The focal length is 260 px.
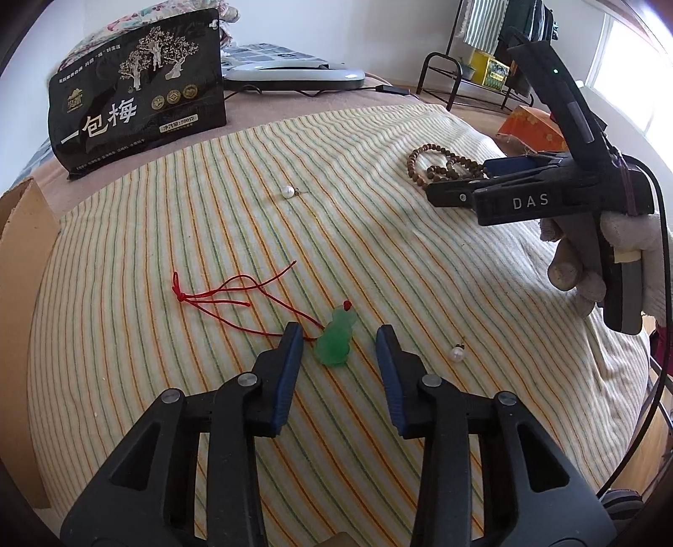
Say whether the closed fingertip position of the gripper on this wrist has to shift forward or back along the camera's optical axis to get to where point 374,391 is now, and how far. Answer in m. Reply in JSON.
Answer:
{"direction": "back", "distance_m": 0.021}

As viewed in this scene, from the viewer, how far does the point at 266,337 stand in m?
0.118

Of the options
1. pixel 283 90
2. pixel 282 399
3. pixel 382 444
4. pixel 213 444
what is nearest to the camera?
pixel 213 444

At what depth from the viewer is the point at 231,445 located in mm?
48

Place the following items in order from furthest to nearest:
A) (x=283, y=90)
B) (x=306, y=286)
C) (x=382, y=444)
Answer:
(x=283, y=90) → (x=306, y=286) → (x=382, y=444)

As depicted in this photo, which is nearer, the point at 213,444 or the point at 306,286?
the point at 213,444

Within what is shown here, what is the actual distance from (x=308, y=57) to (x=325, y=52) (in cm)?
88.5

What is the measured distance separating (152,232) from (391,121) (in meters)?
0.289

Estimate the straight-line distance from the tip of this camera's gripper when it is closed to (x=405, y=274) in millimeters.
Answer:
54

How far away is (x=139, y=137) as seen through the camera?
0.202 metres

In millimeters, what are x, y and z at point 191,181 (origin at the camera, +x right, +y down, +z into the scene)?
(-118, -68, 178)

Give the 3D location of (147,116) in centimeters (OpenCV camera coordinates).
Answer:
(-21.0, -16.5, 19.2)

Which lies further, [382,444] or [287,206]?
[287,206]

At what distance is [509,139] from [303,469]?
1.739 meters

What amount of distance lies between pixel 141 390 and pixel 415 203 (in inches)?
8.54

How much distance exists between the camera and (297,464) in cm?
8.6

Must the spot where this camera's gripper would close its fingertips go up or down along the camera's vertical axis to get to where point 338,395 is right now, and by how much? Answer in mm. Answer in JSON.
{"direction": "down", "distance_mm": 24}

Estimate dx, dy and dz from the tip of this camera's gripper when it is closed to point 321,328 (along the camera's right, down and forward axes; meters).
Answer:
(-0.007, -0.004, -0.006)

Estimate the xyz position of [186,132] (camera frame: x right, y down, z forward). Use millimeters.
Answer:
(-173, -152, 231)

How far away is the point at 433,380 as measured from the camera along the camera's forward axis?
0.242 ft

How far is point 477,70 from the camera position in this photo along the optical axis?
52.71 inches

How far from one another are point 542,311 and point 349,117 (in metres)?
0.287

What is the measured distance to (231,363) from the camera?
10.8 cm

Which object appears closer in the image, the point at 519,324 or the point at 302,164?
the point at 519,324

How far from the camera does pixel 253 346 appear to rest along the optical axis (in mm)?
115

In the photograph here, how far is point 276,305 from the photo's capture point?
129mm

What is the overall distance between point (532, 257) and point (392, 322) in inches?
6.04
